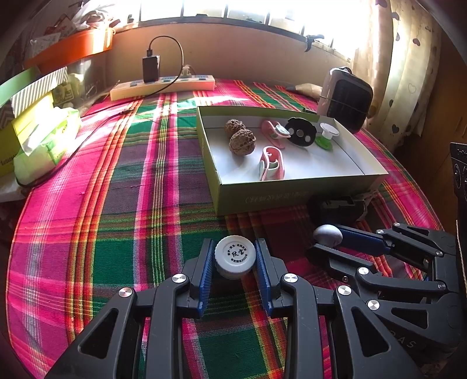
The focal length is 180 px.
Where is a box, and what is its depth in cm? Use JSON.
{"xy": [291, 192], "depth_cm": 14.3}
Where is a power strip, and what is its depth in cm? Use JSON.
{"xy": [194, 84], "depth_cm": 34.1}
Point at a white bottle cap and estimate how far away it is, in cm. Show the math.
Pixel: (235, 256)
Edge pixels: (233, 235), (237, 279)
Size in pixels = √((237 - 233)² + (279 - 235)²) = 44 px
Actual size ≈ 2.8 cm
Distance = focal length × actual size / size in pixels = 180 × 2.8 / 44 = 11.5 cm
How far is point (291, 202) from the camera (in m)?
0.16
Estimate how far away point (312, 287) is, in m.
0.07
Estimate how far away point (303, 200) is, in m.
0.16
